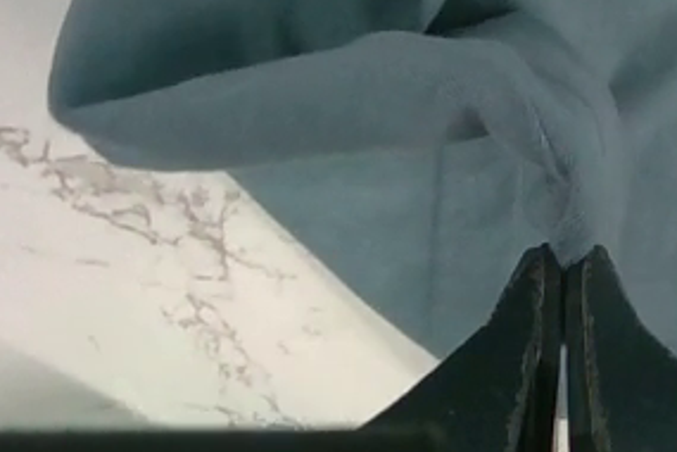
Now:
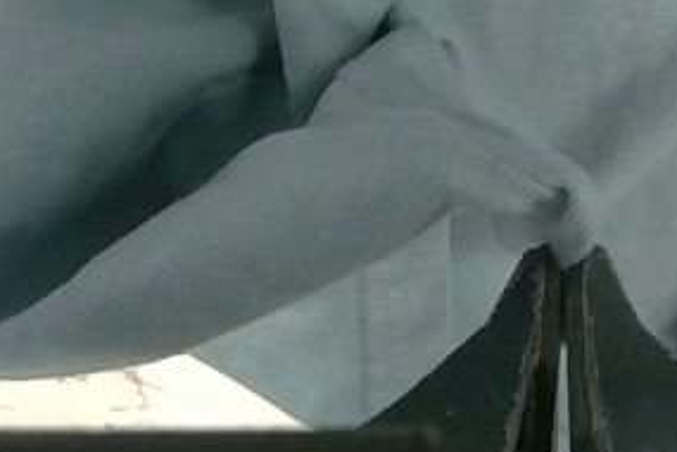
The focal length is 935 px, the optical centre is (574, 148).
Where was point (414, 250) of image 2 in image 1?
[487, 149]
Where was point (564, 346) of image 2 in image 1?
on the gripper
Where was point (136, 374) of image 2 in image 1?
[221, 241]
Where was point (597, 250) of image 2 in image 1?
on the gripper
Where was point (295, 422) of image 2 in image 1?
[360, 309]
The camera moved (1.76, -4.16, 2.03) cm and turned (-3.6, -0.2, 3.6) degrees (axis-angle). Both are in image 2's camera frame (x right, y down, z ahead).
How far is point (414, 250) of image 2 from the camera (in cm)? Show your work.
Same point in image 1: (487, 149)
Lens distortion: small
Without the rotation = (487, 149) rotated by (3.6, 0.2, -3.6) degrees = (489, 96)
Parallax in y = 96 - 250 = -154 px
Pixels from centre = 96 - 148 = -52 px
Depth = (focal length * move down - pixels from centre * move ahead) / parallax = (935 * (-4.16) - (-52) * 2.03) / (-154) = (-3889.6 - (-105.56)) / (-154) = -3784.04 / (-154) = 24.6 cm
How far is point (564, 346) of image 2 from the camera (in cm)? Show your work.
Same point in image 1: it moves with the camera, so can't triangulate
Depth by eye: about 11.1 cm
